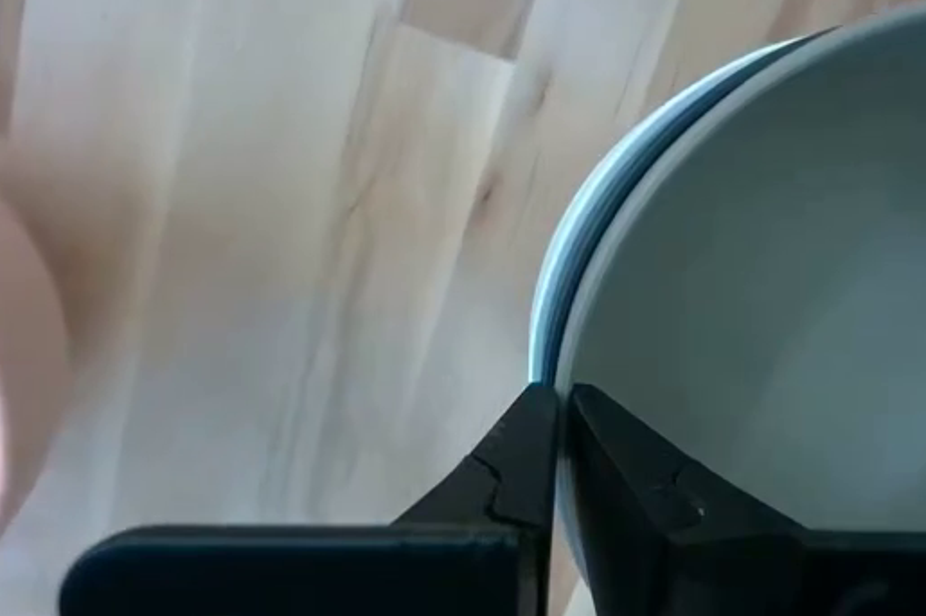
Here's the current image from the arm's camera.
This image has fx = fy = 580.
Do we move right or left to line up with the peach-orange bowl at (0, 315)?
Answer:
left
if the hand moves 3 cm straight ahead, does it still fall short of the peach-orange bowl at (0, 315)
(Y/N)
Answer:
N
